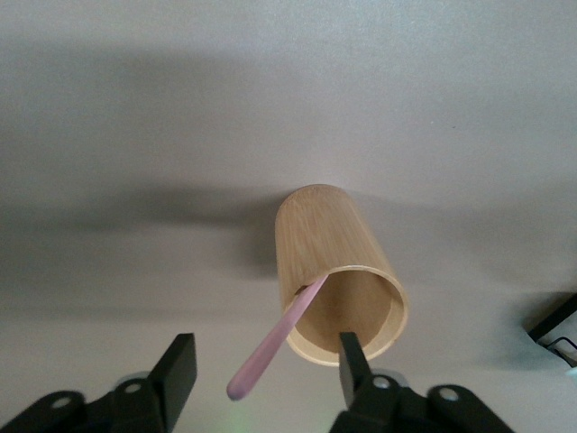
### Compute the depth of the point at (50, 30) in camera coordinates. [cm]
23.7

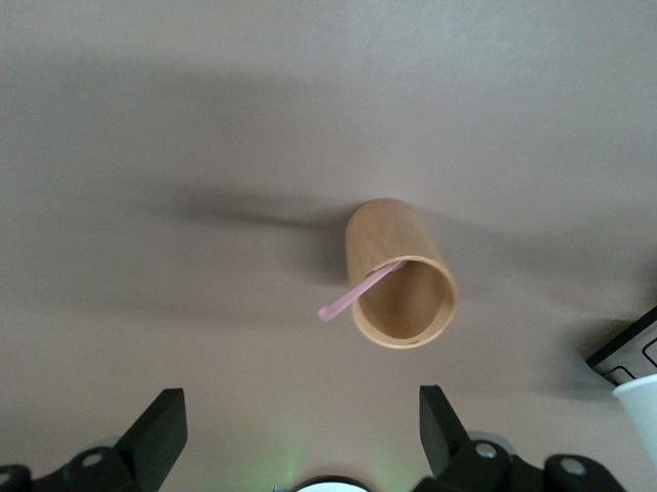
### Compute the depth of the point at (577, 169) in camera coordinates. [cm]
37.4

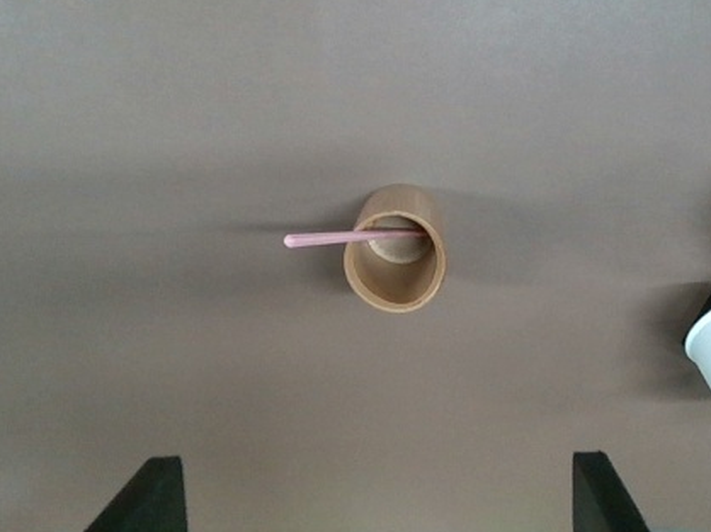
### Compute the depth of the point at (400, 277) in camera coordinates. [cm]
56.4

